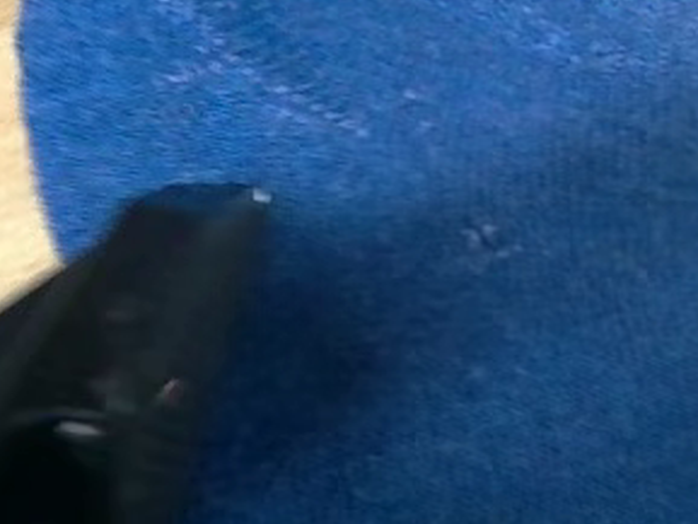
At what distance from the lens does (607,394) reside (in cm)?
9.3

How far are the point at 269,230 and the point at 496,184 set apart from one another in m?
0.024

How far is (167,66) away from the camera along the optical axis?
0.353 ft

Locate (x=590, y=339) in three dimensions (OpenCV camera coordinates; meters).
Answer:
(0.025, 0.008, 0.095)

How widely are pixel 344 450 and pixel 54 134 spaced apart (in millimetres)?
47

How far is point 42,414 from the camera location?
6.6 cm

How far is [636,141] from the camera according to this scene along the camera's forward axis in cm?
10.1

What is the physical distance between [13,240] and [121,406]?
0.051 m

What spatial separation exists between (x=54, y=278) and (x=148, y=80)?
0.036m

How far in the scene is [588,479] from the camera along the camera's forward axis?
0.299 ft

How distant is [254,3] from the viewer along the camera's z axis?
11.0 cm

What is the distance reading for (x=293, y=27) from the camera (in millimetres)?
109

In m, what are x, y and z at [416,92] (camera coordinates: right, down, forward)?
(0.008, -0.019, 0.105)

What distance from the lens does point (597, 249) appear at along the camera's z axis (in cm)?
9.8

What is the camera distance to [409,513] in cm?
9.0

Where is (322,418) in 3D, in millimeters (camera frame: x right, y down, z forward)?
(-2, 15, 93)

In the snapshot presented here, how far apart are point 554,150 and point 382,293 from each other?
24 mm
